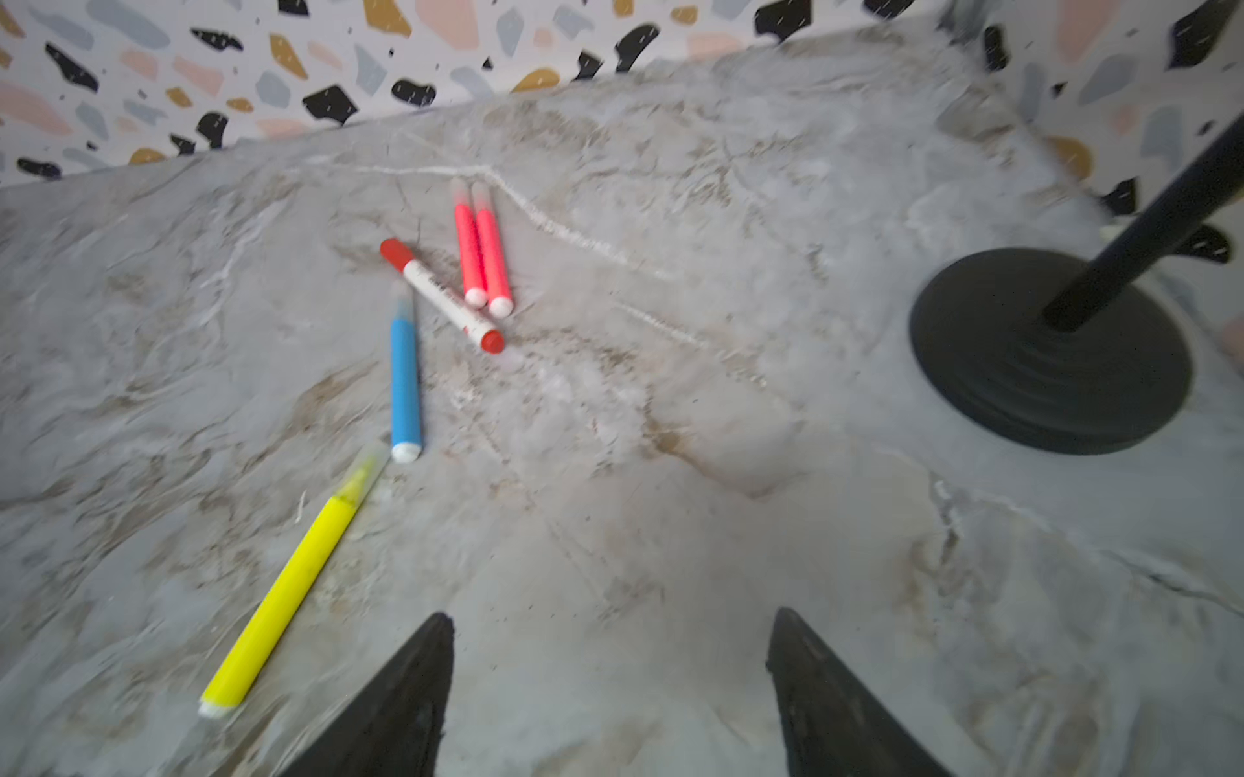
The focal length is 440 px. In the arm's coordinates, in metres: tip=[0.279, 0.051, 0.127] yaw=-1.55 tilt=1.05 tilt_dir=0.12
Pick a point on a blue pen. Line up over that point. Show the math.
Blue pen: at (408, 432)
Spot straight below the gripper: (656, 662)
Offset right in the image ≈ -0.139 m
Offset up in the image ≈ 0.106 m
Image right, in the arm's axes = (cos(yaw), sin(yaw)) = (cos(-1.55), sin(-1.55)) = (0.021, -1.000)
Image up, in the arm's axes = (-sin(yaw), cos(yaw)) = (1.000, 0.021)
Move = offset right · image right + offset up · image up = -0.139 · (0.021, -1.000) + 0.106 · (1.000, 0.021) = (0.103, 0.141) m
Goal = tip + move = (0.279, 0.051) + (0.103, 0.141) = (0.382, 0.192) m
Length of the move = √(0.103² + 0.141²) = 0.175 m
Lined up already (within 0.02 m)? 0.175 ≥ 0.02, so no
